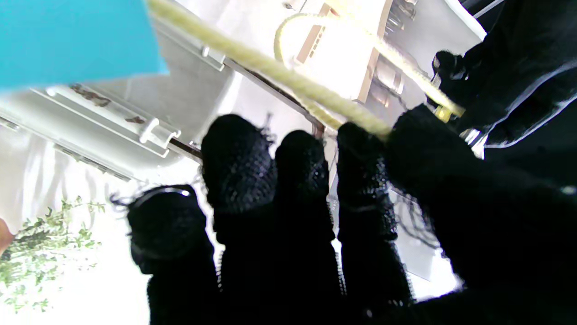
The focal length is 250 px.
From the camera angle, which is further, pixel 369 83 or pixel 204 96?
pixel 369 83

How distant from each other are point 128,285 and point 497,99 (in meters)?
0.523

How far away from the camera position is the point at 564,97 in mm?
177

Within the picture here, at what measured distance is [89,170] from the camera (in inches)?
15.08

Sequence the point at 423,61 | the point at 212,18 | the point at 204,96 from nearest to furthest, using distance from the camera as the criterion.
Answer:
the point at 204,96, the point at 212,18, the point at 423,61

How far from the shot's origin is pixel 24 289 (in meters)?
0.335

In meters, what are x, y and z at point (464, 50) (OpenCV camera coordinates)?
(0.631, -0.402, 0.898)

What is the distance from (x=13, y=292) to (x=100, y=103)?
0.346 metres

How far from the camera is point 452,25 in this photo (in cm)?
90.4

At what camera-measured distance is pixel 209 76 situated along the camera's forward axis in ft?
0.899

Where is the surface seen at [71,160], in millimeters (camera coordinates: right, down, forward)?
(-332, -4, 375)

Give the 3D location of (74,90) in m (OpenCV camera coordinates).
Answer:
(-0.165, -0.055, 0.190)

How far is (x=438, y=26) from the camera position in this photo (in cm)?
87.7

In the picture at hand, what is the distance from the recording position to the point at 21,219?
0.344 m

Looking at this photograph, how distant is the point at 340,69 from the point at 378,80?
0.425ft

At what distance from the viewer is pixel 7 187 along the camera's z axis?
13.43 inches

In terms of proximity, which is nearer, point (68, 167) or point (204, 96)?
point (204, 96)

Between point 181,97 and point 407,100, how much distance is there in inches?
27.22

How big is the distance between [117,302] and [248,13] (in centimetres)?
63.5

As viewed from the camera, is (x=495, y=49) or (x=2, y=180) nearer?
(x=495, y=49)

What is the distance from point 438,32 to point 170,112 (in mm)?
981

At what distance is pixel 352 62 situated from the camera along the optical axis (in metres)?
0.715

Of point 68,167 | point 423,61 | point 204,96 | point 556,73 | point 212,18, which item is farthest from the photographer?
point 423,61
